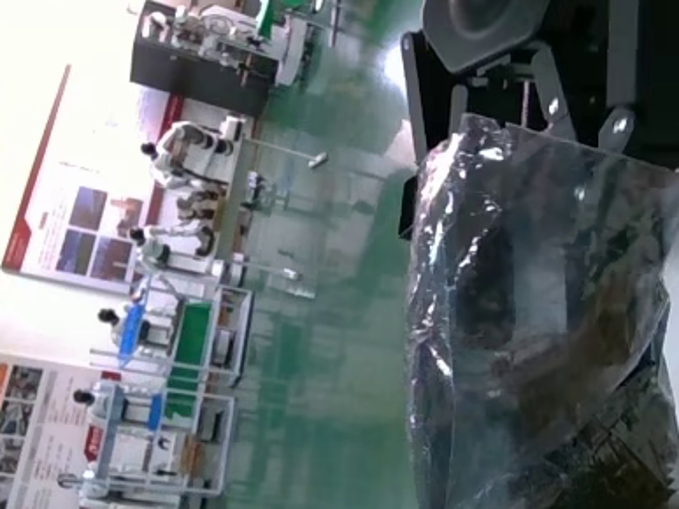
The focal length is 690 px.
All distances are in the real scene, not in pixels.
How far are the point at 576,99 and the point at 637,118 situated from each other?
22 millimetres

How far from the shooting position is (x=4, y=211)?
6.82 meters

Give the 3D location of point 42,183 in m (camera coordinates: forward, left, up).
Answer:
(6.959, 2.856, 0.677)

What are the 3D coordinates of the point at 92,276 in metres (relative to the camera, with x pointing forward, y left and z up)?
(6.785, 2.349, -0.219)

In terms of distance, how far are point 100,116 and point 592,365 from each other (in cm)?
760.7

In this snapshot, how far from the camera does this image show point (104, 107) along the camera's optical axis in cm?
724.0

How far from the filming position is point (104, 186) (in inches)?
276.89

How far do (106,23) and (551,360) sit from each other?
7980 mm

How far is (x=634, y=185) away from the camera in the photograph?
15.1cm

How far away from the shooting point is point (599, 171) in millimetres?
152

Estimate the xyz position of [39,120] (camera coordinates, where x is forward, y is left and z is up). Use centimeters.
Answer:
(713.1, 294.5, 131.4)

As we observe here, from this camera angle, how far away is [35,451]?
5.89 m

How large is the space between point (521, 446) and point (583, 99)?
89 millimetres

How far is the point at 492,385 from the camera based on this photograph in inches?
5.83

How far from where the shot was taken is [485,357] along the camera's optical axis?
0.488ft

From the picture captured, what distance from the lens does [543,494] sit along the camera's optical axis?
0.477ft
